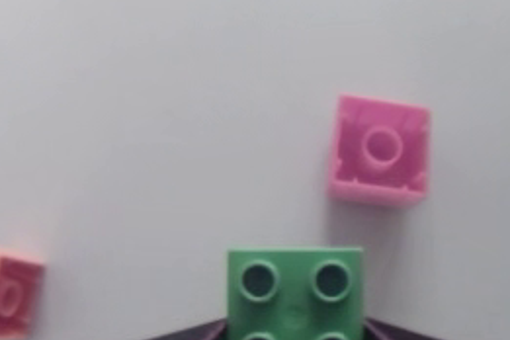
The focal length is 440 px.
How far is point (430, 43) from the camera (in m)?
0.173
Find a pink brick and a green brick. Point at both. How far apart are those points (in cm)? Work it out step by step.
Pink brick: at (382, 149), depth: about 14.4 cm
Green brick: at (296, 311), depth: about 9.4 cm
Difference across the image: about 5.1 cm
Depth difference = 14.4 - 9.4 = 5.0 cm
Straight-line distance = sqrt(difference across the image^2 + depth difference^2) = sqrt(5.1^2 + 5.0^2) = 7.1 cm
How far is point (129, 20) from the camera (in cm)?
17.4
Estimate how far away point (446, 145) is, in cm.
16.3
